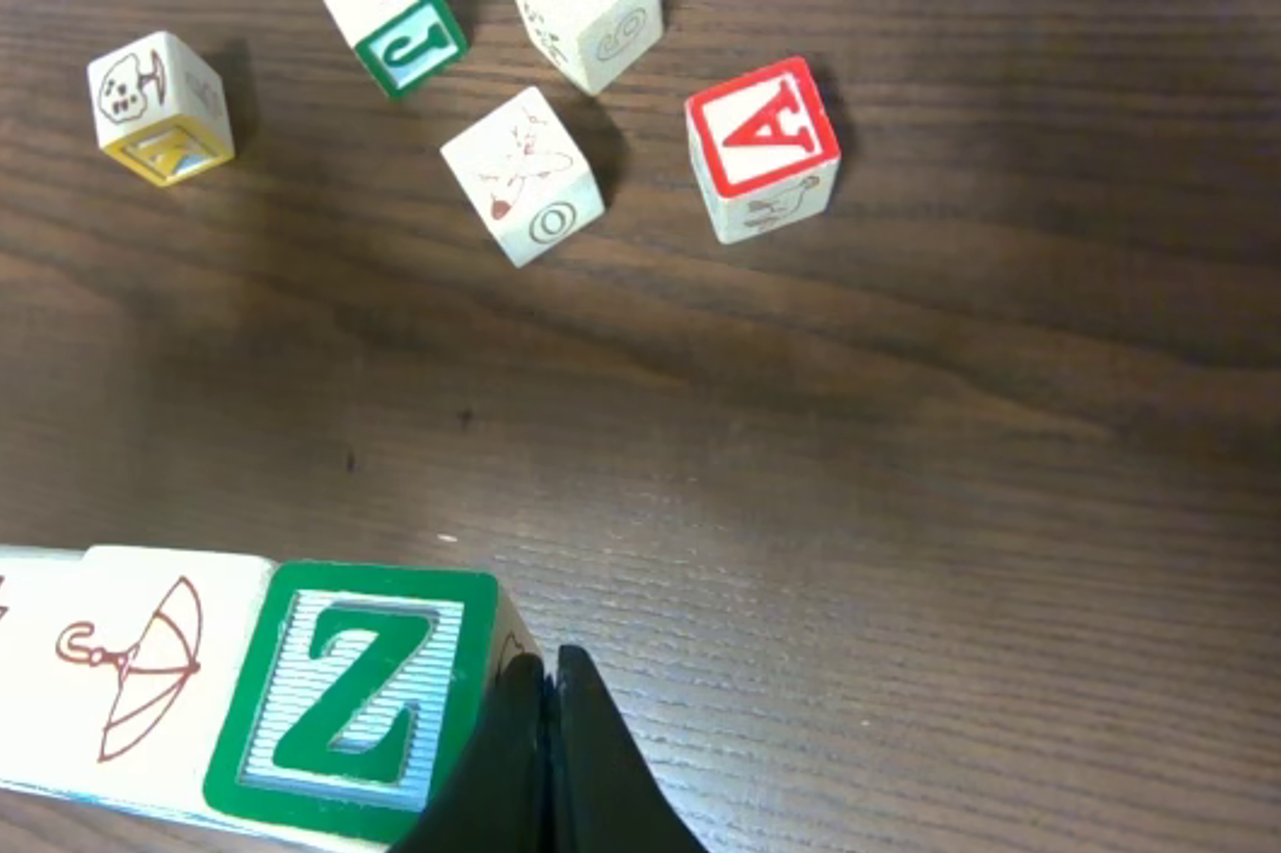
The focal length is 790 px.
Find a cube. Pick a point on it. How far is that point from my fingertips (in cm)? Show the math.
Where the fingertips would meet: at (525, 719), depth ≈ 9.5 cm
Cube: at (762, 146), depth ≈ 18.4 cm
Ahead = object depth − fingertip depth = 18.4 − 9.5 = 8.9 cm
Right of the fingertips ≈ 5.6 cm
Down from the fingertips ≈ -10.2 cm
Distance = √(ahead² + right² + down²) = √(8.9² + 5.6² + (-10.2)²) = 14.6 cm
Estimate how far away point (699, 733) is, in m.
0.20
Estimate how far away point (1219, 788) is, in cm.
17.0
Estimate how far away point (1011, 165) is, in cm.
19.9
